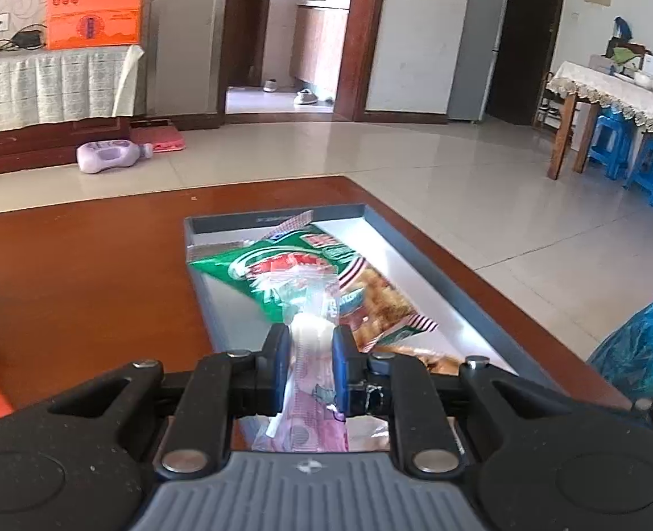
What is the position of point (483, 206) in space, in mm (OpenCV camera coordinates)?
(716, -257, 1815)

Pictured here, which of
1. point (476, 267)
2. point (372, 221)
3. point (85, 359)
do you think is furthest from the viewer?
point (476, 267)

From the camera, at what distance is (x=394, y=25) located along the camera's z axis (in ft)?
8.09

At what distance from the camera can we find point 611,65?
2771mm

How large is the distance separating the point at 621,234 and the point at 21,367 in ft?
7.91

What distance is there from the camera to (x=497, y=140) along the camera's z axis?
9.889 feet

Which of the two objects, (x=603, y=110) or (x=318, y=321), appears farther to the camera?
(x=603, y=110)

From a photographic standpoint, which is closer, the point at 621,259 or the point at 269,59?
the point at 621,259

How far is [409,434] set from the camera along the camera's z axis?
71 millimetres

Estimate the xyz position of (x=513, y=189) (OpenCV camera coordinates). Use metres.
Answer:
(1.017, -0.397, 2.101)

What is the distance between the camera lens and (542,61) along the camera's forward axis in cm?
361.0

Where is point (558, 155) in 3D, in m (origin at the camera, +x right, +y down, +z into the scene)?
(1.464, -0.659, 2.294)

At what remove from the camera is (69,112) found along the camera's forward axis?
4.748 feet

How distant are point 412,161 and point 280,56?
201.4 cm

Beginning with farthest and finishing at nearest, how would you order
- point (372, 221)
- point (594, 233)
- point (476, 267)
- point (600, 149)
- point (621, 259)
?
point (600, 149) → point (594, 233) → point (621, 259) → point (476, 267) → point (372, 221)

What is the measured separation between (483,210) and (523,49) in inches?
123.70

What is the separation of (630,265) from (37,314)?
6.708ft

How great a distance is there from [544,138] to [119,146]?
11.873 ft

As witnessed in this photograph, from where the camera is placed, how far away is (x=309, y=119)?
2.65 metres

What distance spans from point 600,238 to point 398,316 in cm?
195.8

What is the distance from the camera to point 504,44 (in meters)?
3.87

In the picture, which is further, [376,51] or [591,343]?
[376,51]

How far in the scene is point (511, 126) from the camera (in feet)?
12.14
